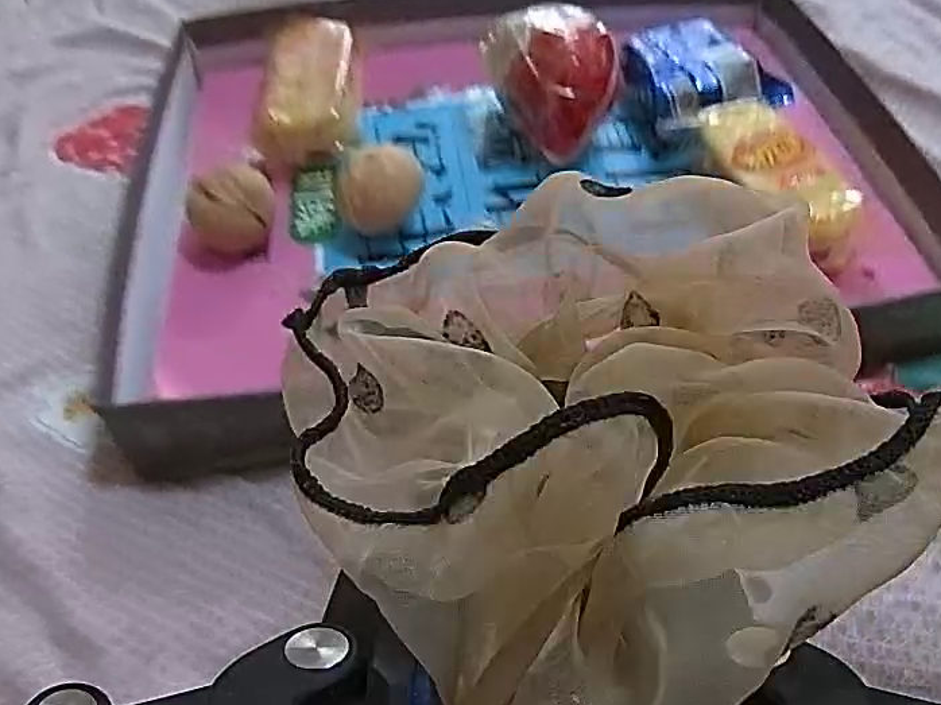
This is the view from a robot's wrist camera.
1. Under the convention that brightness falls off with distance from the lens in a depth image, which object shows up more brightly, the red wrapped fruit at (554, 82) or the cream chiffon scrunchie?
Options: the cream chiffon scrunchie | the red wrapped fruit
the cream chiffon scrunchie
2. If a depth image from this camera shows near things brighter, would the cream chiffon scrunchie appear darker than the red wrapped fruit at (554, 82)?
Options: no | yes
no
